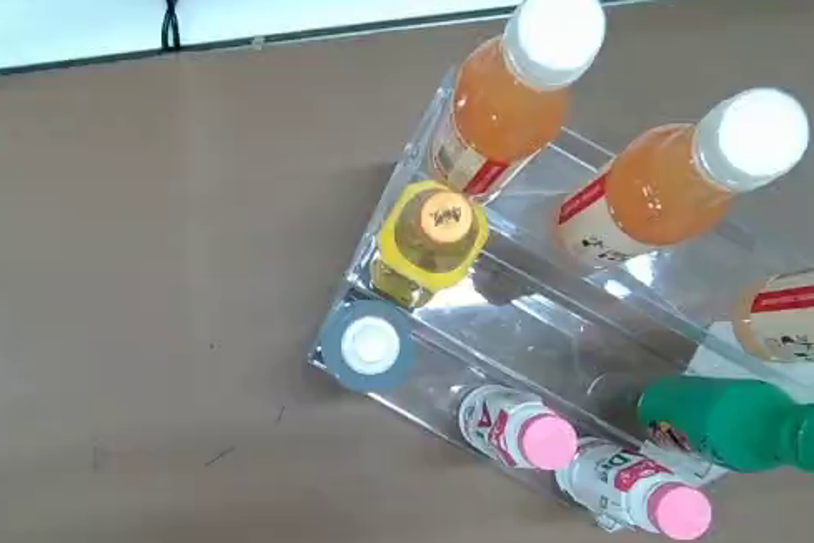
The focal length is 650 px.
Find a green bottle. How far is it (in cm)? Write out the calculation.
Location: (748, 425)
Endpoints: (746, 469), (755, 380)
Size in pixels = √((755 − 746)² + (469 − 380)²) = 89 px
Physical size ≈ 6.1 cm
Distance = focal length × physical size / size in pixels = 650 × 6.1 / 89 = 44.6 cm
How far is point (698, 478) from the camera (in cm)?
52.6
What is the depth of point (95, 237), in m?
0.66
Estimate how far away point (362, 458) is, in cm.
65.5
